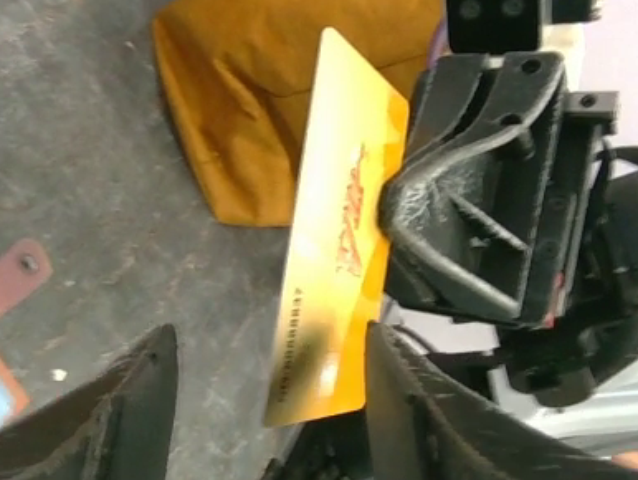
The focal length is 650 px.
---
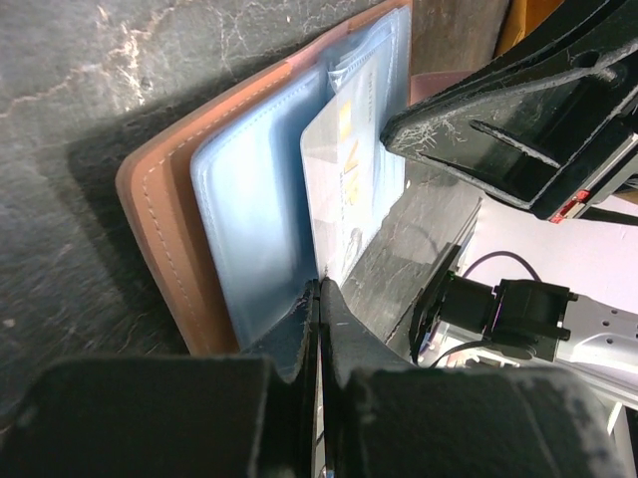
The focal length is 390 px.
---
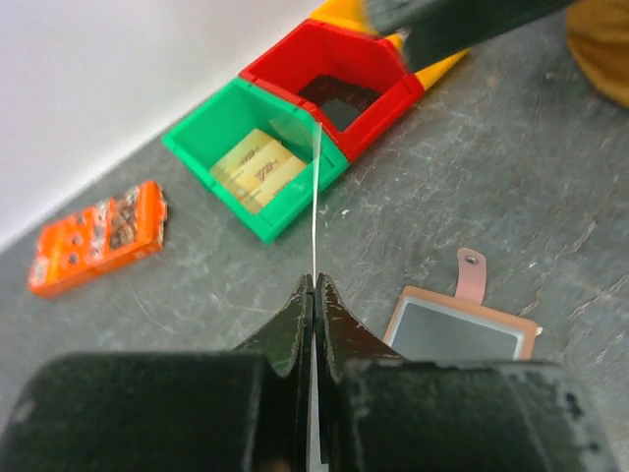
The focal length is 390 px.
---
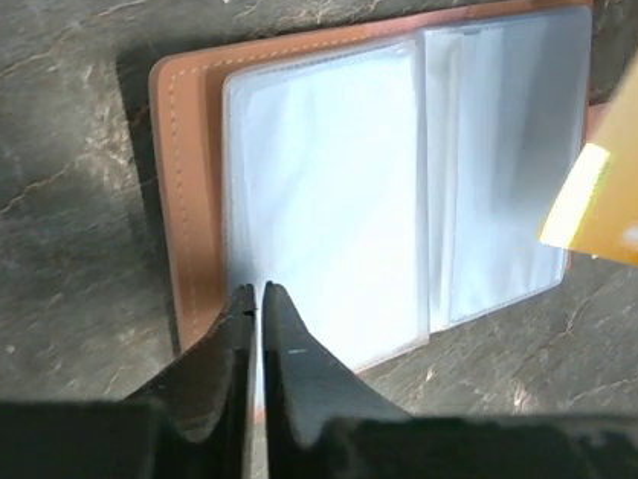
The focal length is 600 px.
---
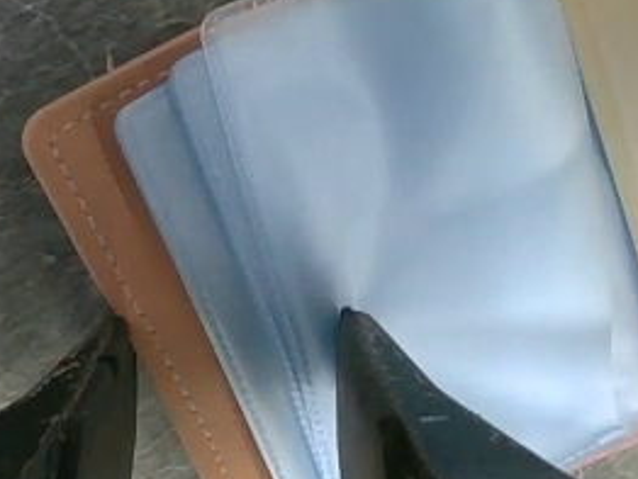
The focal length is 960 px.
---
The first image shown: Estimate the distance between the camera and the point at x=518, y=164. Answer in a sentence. The distance between the lens and the point at x=518, y=164 is 23.9cm.
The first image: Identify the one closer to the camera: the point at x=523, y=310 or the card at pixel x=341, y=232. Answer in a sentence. Between the point at x=523, y=310 and the card at pixel x=341, y=232, the one more in the foreground is the card at pixel x=341, y=232.
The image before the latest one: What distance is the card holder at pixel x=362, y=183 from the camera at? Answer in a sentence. From the lens, the card holder at pixel x=362, y=183 is about 16.2cm away.
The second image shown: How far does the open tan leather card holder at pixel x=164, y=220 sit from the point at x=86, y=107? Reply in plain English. Straight-line distance, the point at x=86, y=107 to the open tan leather card holder at pixel x=164, y=220: 2.4cm.
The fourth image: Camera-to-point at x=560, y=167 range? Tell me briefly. The point at x=560, y=167 appears at a camera distance of 21.0cm.
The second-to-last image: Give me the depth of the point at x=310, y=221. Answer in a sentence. The image puts the point at x=310, y=221 at a depth of 15.6cm.
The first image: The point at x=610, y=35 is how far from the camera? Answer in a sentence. Looking through the camera, the point at x=610, y=35 is about 66.8cm away.
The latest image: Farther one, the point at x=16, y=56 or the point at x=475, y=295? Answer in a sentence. Between the point at x=16, y=56 and the point at x=475, y=295, the one lying at greater depth is the point at x=475, y=295.
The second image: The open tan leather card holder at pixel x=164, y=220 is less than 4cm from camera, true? No
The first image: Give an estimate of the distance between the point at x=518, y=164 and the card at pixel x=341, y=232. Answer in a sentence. From the point at x=518, y=164 to the card at pixel x=341, y=232 it is 10.9cm.
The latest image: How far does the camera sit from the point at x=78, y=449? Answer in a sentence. The image puts the point at x=78, y=449 at a depth of 9.3cm.
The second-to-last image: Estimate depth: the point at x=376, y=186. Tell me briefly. The camera is separated from the point at x=376, y=186 by 16.5cm.
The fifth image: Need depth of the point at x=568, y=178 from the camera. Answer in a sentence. The image puts the point at x=568, y=178 at a depth of 14.9cm.
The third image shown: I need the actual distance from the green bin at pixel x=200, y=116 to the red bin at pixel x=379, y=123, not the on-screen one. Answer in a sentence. Measured point to point, the green bin at pixel x=200, y=116 and the red bin at pixel x=379, y=123 are 20.7cm apart.
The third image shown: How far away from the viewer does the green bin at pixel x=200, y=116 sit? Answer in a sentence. By my estimate, the green bin at pixel x=200, y=116 is 44.8cm from the camera.
